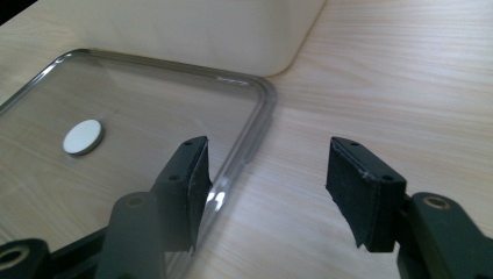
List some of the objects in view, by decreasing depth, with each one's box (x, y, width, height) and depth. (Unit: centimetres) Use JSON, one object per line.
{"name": "clear plastic tray", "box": [0, 50, 274, 201], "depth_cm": 23.1}
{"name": "white round disc", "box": [63, 120, 39, 35], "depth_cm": 21.9}
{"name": "white plastic bin", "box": [47, 0, 279, 76], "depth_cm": 18.3}

